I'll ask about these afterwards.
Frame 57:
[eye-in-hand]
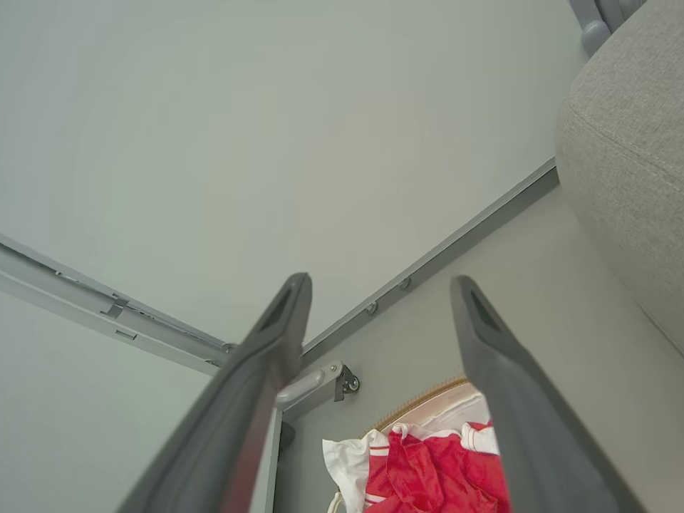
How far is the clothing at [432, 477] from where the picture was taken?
0.431 meters

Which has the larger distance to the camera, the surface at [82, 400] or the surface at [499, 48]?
the surface at [82, 400]

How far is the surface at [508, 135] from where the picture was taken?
0.595 meters

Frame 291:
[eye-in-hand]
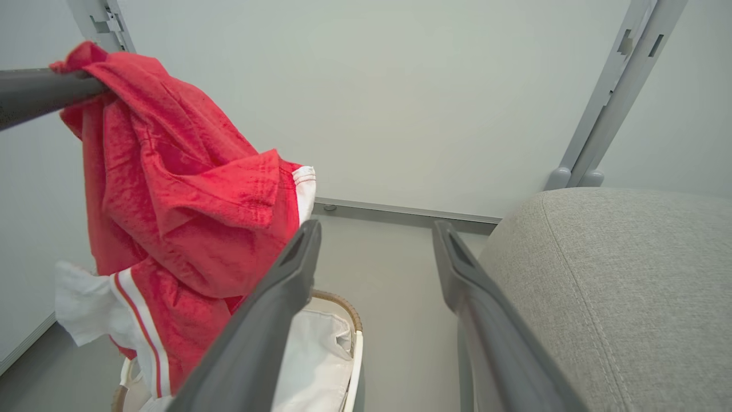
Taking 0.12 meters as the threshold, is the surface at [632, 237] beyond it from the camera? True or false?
true

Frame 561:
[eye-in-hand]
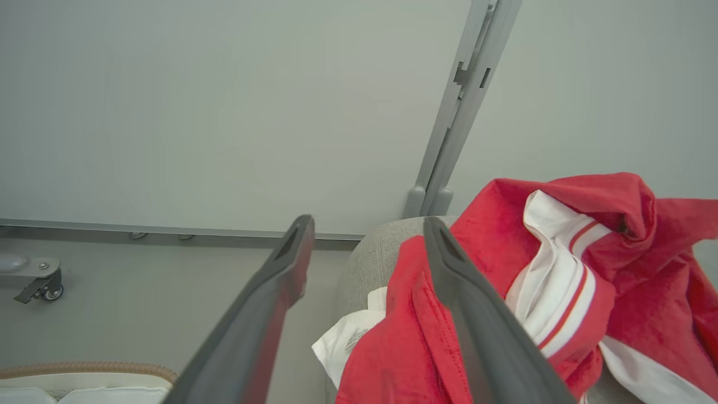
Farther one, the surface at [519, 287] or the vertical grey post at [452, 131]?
the vertical grey post at [452, 131]

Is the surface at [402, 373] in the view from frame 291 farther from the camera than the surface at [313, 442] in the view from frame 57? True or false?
false

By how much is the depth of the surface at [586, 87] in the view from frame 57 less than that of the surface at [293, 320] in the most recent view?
0.291 meters

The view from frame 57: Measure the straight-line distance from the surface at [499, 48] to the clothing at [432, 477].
0.617 meters

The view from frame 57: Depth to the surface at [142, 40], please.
0.487 meters

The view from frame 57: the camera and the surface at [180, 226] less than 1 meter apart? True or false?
true

